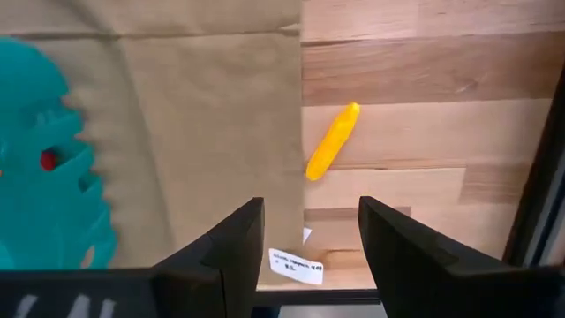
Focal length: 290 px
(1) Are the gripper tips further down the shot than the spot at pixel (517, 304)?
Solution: no
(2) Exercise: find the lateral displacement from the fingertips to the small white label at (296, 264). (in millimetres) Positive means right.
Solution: -2
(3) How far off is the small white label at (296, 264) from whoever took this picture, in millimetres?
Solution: 263
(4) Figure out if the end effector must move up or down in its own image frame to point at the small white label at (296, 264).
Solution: down
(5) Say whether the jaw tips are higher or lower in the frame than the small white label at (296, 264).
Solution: higher
